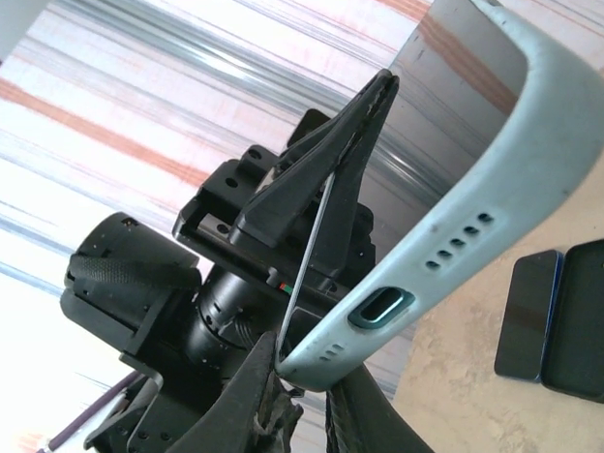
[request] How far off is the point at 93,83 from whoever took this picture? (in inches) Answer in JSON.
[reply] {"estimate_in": 30.0}
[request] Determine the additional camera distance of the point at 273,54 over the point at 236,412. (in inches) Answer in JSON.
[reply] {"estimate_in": 27.1}
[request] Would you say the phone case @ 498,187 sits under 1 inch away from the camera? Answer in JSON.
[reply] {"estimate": false}
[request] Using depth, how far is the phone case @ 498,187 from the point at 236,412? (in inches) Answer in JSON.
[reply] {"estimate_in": 2.0}
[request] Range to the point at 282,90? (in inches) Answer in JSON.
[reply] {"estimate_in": 31.4}
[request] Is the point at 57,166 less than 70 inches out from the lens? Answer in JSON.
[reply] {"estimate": true}
